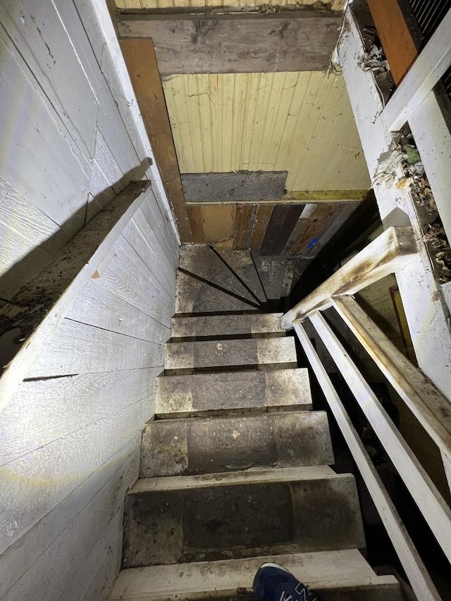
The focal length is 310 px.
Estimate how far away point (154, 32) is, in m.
1.184
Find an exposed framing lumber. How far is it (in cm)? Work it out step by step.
Position in the image: (237, 41)
Edges: (121, 36), (335, 43)
Span in pixels = √((335 − 121)² + (43 − 36)²) = 214 px
Physical span ≈ 85.0 cm
Distance from the camera = focal length × physical span ÷ span in pixels = 310 × 85.0 ÷ 214 = 123.1 cm
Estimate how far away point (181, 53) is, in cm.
124.9
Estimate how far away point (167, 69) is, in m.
1.292
